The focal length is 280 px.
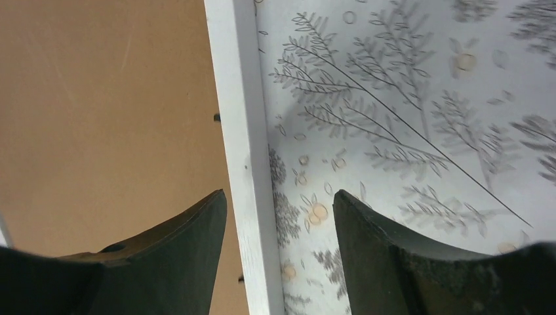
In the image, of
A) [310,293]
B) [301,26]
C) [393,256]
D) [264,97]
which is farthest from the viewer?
[310,293]

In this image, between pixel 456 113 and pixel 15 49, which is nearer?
pixel 456 113

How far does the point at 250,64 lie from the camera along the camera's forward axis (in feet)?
0.55

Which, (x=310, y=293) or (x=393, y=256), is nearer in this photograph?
(x=393, y=256)

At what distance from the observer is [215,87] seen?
0.18 meters

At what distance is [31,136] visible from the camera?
255 mm

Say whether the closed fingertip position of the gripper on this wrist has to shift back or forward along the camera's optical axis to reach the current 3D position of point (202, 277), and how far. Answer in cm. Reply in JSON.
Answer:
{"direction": "back", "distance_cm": 4.4}

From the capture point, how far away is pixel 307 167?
186 millimetres

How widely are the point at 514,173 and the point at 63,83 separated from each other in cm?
30.8

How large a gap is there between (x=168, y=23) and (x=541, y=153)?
0.716 ft

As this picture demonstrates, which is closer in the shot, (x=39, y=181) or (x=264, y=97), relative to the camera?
(x=264, y=97)

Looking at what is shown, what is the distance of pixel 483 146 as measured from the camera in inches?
5.76

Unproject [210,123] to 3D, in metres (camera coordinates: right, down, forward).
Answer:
(-0.046, -0.025, 0.189)

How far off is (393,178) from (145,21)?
184mm

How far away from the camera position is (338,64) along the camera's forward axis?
0.16 m

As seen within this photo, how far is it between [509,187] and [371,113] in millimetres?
81

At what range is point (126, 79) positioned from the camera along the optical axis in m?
0.20

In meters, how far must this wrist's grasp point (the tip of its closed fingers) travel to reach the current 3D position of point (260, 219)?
0.05

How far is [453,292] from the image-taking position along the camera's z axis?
5.1 cm

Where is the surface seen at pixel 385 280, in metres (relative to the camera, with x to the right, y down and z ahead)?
(0.028, 0.032, 0.075)

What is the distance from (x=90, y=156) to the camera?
0.770ft

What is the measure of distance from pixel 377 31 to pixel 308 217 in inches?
4.79

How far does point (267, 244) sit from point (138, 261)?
0.14 m

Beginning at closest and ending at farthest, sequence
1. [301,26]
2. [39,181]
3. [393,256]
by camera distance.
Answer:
[393,256] → [301,26] → [39,181]

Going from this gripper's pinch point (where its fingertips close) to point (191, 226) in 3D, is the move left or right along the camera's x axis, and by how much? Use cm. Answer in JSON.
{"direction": "left", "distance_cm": 2.9}

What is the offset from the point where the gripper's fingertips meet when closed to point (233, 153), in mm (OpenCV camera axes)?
(-28, -23, 27)

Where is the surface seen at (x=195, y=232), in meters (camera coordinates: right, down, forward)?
(-0.029, 0.025, 0.097)
